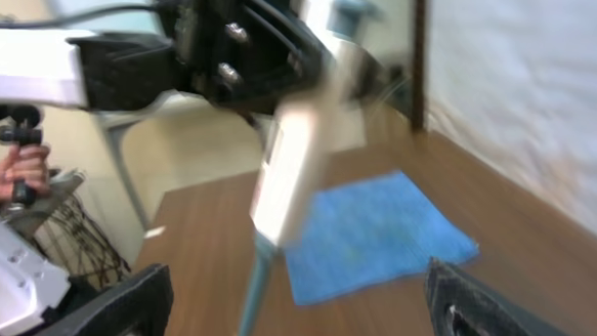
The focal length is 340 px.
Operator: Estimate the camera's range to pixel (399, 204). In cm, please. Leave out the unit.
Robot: 68.9
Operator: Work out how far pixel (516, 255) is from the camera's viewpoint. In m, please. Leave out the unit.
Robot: 0.522
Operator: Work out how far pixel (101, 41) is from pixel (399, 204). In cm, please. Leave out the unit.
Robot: 58.9
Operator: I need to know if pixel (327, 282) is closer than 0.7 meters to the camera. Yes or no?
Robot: yes
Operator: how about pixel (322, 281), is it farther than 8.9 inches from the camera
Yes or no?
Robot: yes
